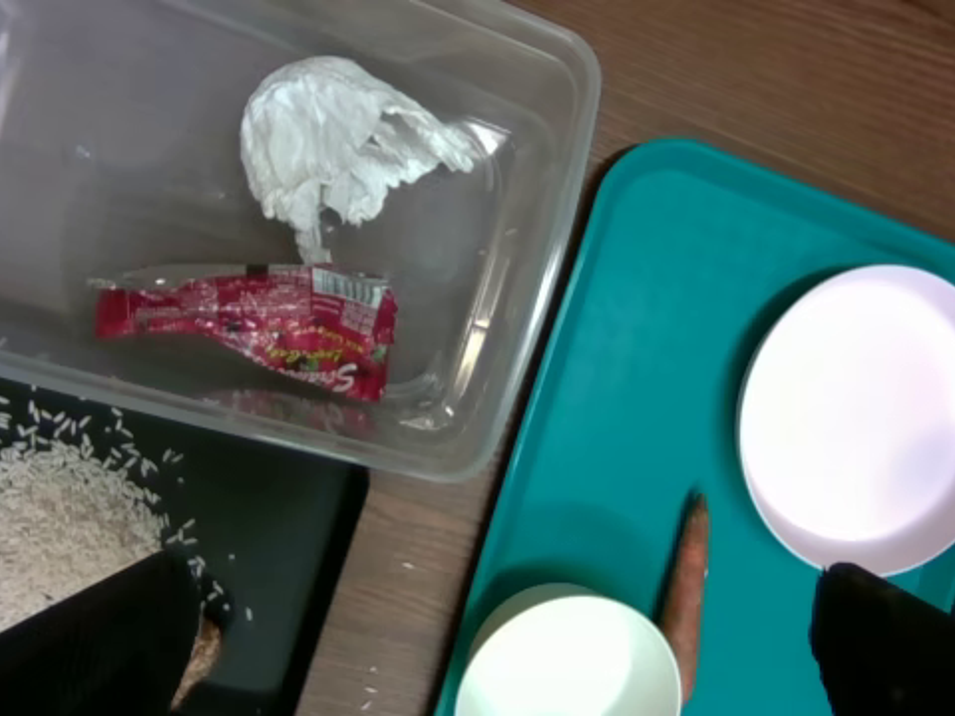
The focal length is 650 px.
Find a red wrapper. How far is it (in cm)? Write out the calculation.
Location: (257, 327)
Opposite edges: (122, 278), (392, 345)
Apparent size = √((392 − 122)² + (345 − 278)²) = 278 px
True size ≈ 12.1 cm
Depth = focal length × true size / apparent size = 650 × 12.1 / 278 = 28.3 cm
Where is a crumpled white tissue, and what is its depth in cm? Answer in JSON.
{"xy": [337, 138], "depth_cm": 28.7}
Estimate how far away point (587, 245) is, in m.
0.353
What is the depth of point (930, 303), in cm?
39.2
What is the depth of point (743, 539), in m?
0.392
